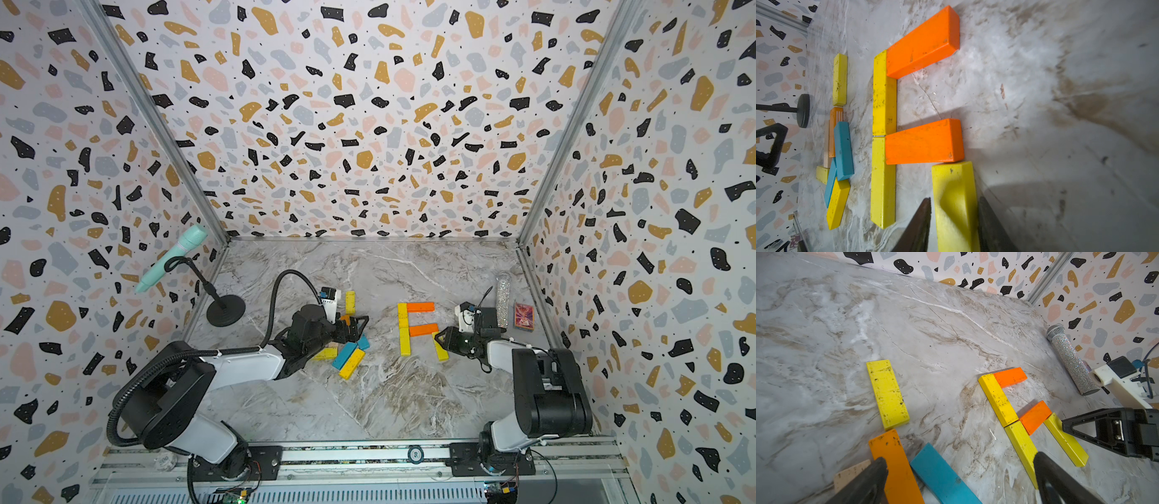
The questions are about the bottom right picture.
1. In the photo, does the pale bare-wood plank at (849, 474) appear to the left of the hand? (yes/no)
Yes.
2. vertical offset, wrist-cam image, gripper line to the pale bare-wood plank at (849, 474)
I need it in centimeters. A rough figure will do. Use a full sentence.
In gripper coordinates, the vertical delta from the gripper's pointing axis to the pale bare-wood plank at (849, 474) is 4 cm down.
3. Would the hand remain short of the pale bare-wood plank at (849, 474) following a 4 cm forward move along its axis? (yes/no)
No.
